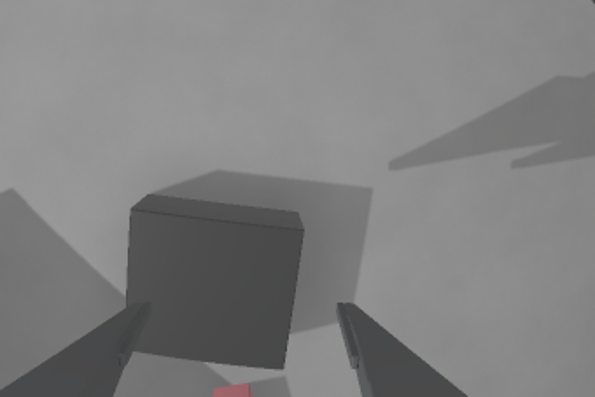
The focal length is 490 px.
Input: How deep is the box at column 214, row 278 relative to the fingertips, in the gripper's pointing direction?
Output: 6.6 cm
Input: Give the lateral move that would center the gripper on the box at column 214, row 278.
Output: 1.8 cm to the left
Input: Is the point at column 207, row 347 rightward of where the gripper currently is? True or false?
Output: false
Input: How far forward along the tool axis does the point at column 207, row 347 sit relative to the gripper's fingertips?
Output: 6.4 cm
